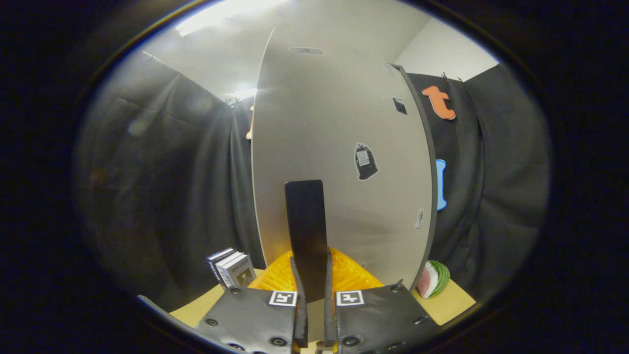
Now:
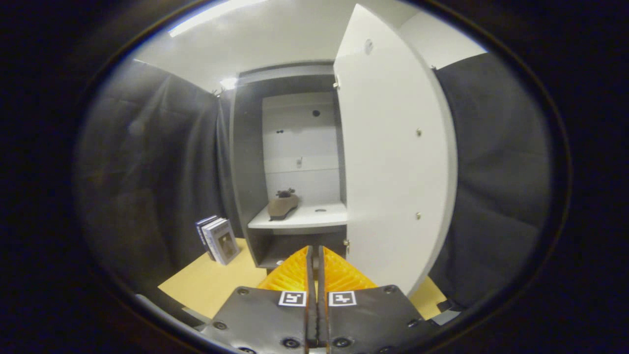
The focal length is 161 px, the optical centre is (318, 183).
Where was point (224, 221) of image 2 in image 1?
[242, 256]
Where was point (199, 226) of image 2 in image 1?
[212, 262]
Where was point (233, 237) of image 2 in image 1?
[253, 272]
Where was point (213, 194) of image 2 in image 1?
[226, 219]
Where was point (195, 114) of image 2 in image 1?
[205, 125]
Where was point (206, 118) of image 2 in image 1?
[218, 131]
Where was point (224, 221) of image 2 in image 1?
[243, 257]
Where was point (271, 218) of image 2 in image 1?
hidden
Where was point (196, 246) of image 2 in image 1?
[208, 279]
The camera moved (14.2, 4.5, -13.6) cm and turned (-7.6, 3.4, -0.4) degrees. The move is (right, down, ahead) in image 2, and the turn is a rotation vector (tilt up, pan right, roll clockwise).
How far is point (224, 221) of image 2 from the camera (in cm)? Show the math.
Match in image 1: (243, 257)
Lens distortion: too large to triangulate
Depth by eye ≈ 69.5 cm
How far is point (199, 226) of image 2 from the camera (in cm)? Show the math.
Match in image 1: (212, 262)
Lens distortion: too large to triangulate
Depth by eye ≈ 58.0 cm
